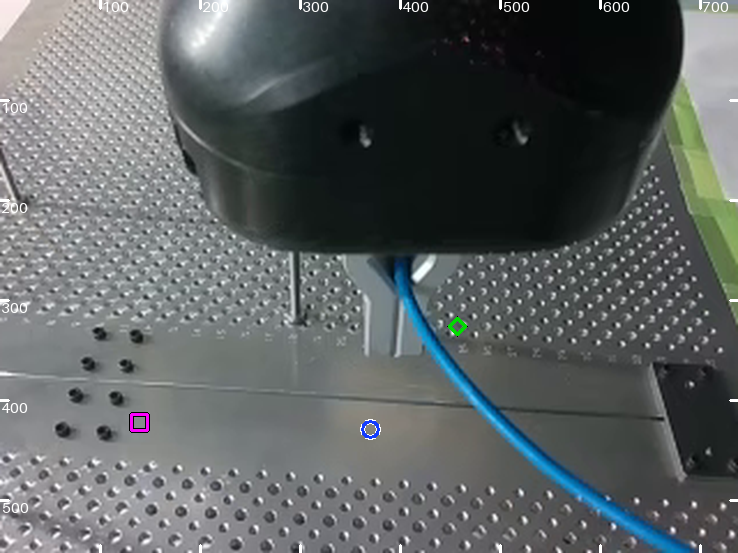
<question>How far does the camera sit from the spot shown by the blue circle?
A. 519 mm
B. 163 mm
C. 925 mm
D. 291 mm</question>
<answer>A</answer>
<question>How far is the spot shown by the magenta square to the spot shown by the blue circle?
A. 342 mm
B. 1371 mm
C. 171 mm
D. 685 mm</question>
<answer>C</answer>
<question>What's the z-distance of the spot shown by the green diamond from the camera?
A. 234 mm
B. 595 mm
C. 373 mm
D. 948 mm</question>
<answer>B</answer>
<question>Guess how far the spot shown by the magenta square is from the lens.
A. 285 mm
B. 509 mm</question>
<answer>B</answer>
